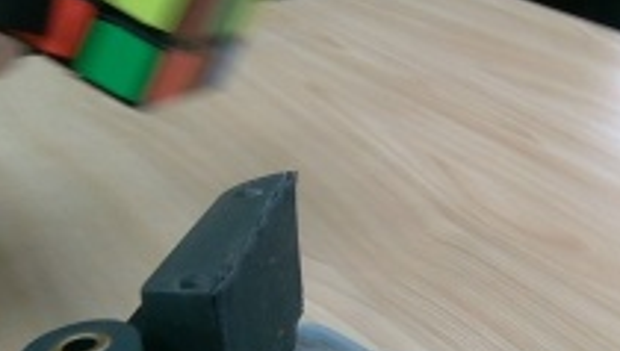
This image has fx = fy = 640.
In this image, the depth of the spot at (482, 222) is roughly 0.294 m.
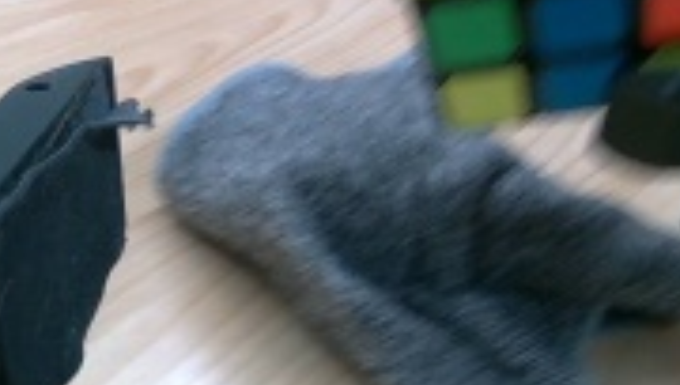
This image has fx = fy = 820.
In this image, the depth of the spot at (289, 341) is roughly 0.252 m.
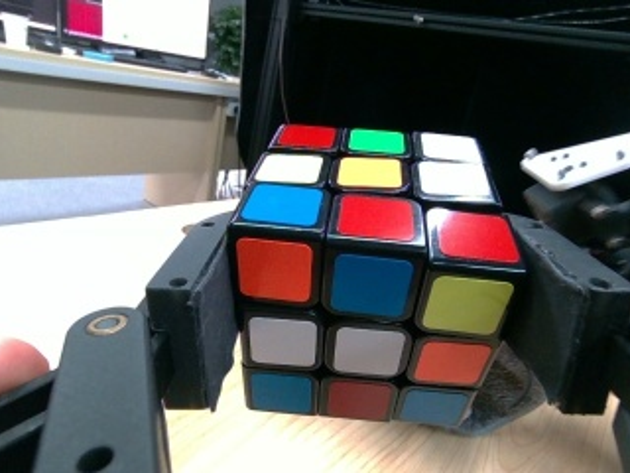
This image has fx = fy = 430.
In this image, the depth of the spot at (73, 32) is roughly 1.722 m.
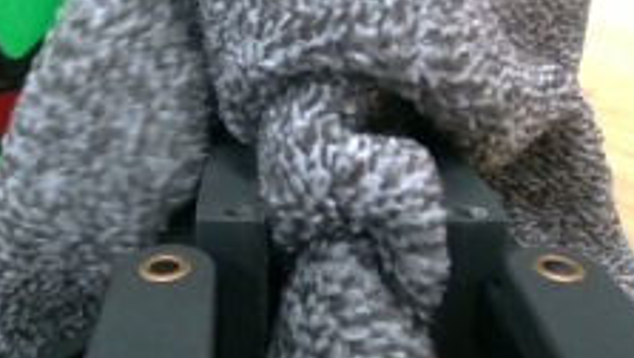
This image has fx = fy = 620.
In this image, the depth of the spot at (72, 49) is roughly 0.085 m.
